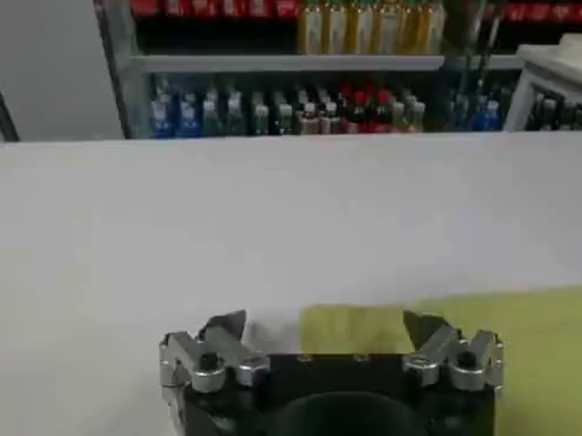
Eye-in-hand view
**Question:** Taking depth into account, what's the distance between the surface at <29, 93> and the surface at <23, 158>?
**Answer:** approximately 1456 mm

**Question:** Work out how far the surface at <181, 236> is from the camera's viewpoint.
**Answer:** approximately 310 mm

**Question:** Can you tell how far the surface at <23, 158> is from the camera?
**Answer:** approximately 414 mm

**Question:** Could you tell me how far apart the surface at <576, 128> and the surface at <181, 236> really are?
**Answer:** approximately 1446 mm

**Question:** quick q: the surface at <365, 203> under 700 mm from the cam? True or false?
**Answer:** true

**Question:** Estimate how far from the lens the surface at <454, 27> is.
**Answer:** approximately 1091 mm

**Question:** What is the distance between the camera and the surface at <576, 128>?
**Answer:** approximately 1268 mm

